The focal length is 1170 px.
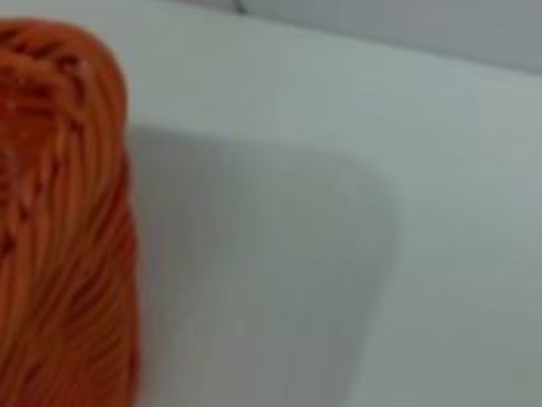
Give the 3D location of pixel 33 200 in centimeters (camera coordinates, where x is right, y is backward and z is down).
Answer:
(-4.8, -23.6, -0.1)

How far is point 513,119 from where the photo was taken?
1.084 feet

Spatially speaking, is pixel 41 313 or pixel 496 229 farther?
pixel 496 229

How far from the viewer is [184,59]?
40.0 centimetres

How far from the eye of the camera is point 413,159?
33.6 cm

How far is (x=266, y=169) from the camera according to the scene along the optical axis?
1.164 feet

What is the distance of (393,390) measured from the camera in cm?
29.3

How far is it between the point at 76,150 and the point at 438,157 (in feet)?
0.410

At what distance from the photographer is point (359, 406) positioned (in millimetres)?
293

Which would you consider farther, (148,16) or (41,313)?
(148,16)

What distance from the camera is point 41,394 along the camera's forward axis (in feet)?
0.826

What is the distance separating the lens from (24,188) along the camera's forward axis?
239 mm

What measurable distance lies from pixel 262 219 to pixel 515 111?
0.258 feet

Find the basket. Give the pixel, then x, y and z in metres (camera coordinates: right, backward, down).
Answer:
(30, 264), at (-0.047, -0.227, 0.012)

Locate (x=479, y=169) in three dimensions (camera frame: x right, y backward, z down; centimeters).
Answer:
(5.8, -32.4, -0.9)

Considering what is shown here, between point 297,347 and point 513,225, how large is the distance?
6.6cm

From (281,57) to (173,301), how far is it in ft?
0.307

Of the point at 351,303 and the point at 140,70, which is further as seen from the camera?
the point at 140,70
